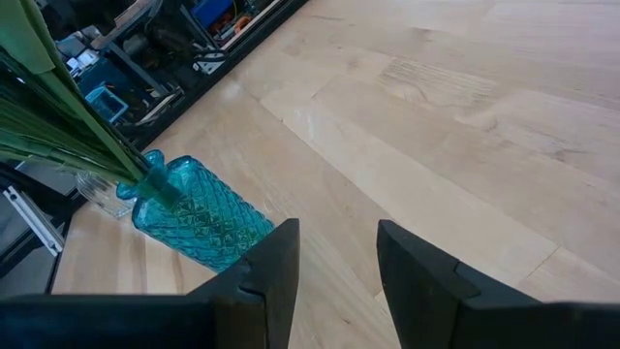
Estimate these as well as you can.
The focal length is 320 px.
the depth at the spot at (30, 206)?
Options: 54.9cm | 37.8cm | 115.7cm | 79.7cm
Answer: 54.9cm
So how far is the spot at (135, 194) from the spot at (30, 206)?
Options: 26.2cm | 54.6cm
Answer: 54.6cm
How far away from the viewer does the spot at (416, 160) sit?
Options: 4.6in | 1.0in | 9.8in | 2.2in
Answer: 9.8in
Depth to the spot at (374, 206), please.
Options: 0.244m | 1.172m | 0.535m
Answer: 0.244m
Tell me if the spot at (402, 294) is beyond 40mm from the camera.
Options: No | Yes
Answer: Yes
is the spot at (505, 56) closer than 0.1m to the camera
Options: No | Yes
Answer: No
